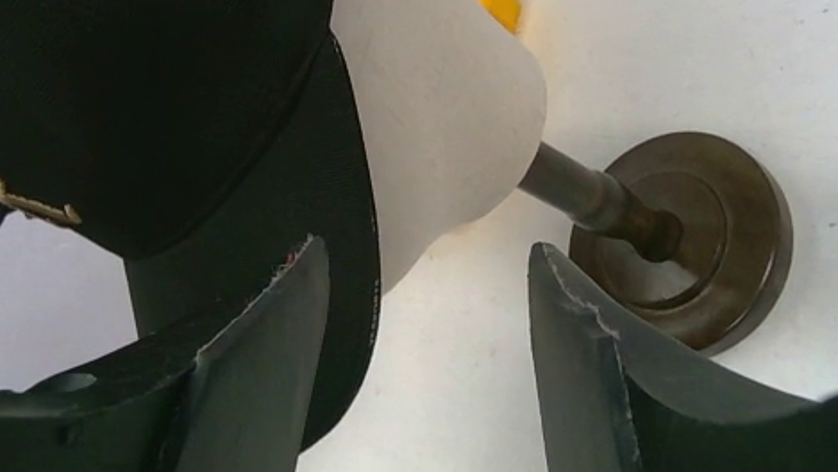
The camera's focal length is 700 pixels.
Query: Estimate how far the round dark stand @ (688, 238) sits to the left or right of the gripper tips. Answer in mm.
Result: right 152
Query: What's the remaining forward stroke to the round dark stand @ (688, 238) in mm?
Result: 168
